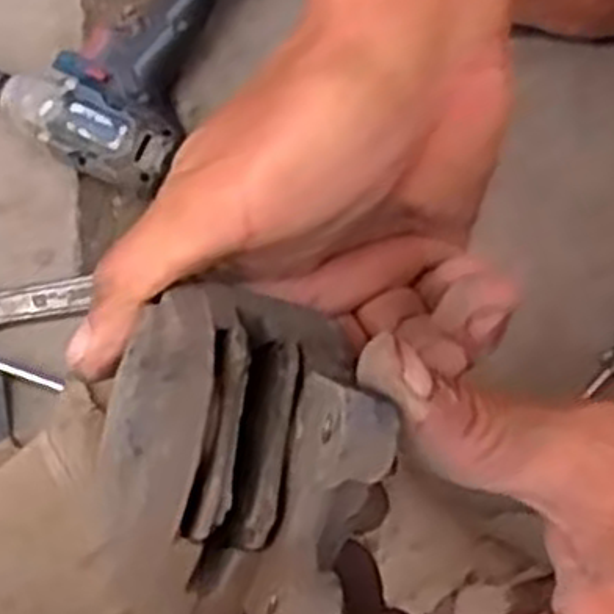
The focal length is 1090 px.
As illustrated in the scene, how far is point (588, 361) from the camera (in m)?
0.753

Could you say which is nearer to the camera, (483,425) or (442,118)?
(483,425)

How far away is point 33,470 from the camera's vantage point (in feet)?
1.665

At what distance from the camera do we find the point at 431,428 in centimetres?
24.5

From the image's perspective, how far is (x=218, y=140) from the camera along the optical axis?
0.925ft

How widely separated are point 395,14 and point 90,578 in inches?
12.52

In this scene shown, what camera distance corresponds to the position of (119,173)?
721 millimetres

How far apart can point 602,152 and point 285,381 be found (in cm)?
56.2

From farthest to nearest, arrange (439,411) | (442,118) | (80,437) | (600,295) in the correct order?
(600,295) > (80,437) > (442,118) > (439,411)

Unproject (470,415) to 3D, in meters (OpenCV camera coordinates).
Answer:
(0.037, 0.025, 0.250)

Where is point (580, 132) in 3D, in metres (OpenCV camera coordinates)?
(0.194, -0.124, 0.767)

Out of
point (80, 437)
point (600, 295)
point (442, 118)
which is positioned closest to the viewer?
point (442, 118)

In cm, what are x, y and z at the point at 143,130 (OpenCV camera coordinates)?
(-10.9, -11.8, 71.9)

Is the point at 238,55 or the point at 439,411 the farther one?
the point at 238,55

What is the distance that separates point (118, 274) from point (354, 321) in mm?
72

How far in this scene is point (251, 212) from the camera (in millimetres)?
274

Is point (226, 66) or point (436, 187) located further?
point (226, 66)

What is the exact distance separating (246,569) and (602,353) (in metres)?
0.534

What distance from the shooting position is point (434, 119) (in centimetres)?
28.6

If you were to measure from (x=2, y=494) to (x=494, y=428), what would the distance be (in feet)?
1.058

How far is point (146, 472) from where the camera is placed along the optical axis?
0.819ft

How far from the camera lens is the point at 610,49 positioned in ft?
2.498

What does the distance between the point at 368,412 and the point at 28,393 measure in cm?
55.0
